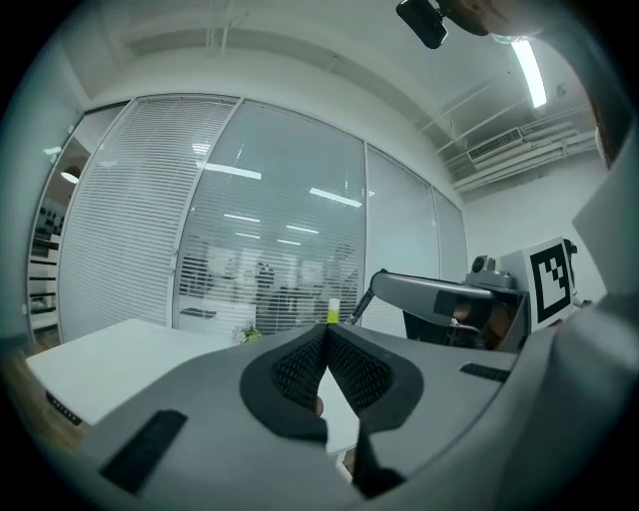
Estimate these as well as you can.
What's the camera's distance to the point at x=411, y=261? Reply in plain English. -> The image puts the point at x=411, y=261 at a depth of 118.3 cm.
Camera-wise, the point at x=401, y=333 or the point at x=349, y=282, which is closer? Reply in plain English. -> Comparing the point at x=401, y=333 with the point at x=349, y=282, the nearer to the camera is the point at x=349, y=282.
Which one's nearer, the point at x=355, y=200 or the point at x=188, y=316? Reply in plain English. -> The point at x=355, y=200 and the point at x=188, y=316 differ in depth, and the closer of them is the point at x=188, y=316.
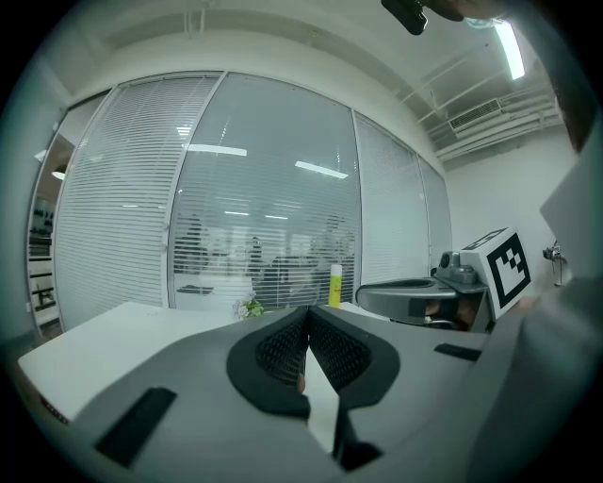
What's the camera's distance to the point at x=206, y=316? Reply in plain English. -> The image puts the point at x=206, y=316 at a depth of 48.7 cm.
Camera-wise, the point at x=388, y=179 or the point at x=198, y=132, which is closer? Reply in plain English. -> Comparing the point at x=388, y=179 with the point at x=198, y=132, the nearer to the camera is the point at x=198, y=132.
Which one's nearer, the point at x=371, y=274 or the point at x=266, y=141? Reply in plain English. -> The point at x=371, y=274 and the point at x=266, y=141 differ in depth, and the closer of them is the point at x=266, y=141.
